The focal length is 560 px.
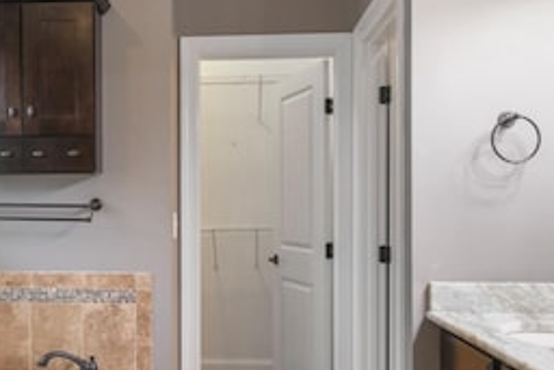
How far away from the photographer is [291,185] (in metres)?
3.33

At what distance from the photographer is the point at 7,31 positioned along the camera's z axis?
230cm

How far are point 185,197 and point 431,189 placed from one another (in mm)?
1252

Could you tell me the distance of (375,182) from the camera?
8.86ft

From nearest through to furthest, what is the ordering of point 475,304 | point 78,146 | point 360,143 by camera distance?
point 475,304 → point 78,146 → point 360,143

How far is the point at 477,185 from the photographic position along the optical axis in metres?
1.95

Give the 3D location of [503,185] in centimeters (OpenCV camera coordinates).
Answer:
(71, 1, 196)

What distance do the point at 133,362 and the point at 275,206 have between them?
1953mm

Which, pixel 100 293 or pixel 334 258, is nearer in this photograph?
pixel 100 293

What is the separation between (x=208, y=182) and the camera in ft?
13.6

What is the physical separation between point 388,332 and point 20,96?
1977 millimetres

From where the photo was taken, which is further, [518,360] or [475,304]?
[475,304]

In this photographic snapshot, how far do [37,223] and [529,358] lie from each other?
1.97m

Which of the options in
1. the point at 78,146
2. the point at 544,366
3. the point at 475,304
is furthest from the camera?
the point at 78,146

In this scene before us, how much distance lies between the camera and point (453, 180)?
1.94 m

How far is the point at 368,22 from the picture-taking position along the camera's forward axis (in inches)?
101

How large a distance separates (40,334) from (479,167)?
1.89m

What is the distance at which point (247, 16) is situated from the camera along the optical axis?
2.90 metres

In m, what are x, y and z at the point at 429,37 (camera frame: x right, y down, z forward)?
(0.47, -0.47, 1.96)

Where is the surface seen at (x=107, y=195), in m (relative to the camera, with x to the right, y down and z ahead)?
(-0.78, 0.05, 2.45)

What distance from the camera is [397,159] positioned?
2129mm

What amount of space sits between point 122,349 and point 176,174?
87cm

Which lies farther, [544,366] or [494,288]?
[494,288]
